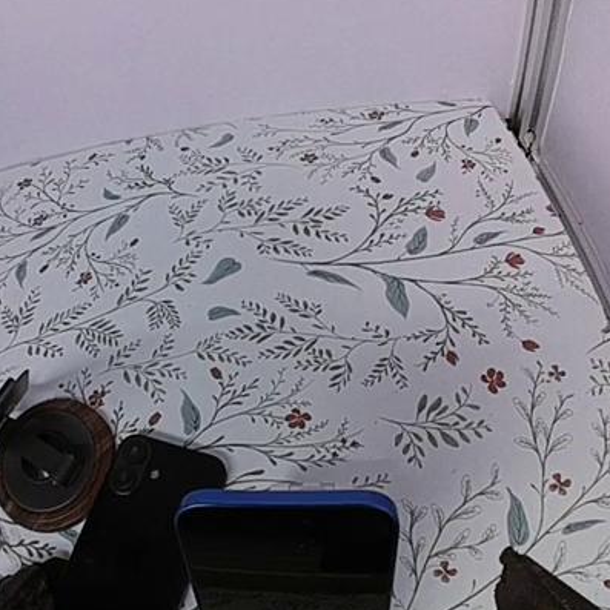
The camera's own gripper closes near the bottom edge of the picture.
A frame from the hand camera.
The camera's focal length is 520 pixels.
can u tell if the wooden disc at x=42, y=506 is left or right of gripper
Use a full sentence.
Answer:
In this image, the wooden disc at x=42, y=506 sits on the gripper's left.
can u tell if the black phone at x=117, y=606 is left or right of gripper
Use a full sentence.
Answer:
In this image, the black phone at x=117, y=606 sits on the gripper's left.
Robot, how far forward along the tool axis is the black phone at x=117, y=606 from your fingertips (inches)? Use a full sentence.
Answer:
Only counting the approach direction, the black phone at x=117, y=606 is forward of the fingertip plane by 4.1 in.
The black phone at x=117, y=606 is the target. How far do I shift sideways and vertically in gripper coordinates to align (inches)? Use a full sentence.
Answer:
Aligning the claw with the black phone at x=117, y=606 in the gripper frame takes 3.3 in to the left and 6.2 in down.
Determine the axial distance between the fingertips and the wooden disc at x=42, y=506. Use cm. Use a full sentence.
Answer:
Looking down the gripper's axis, the fingertips are behind the wooden disc at x=42, y=506 by 15.8 cm.
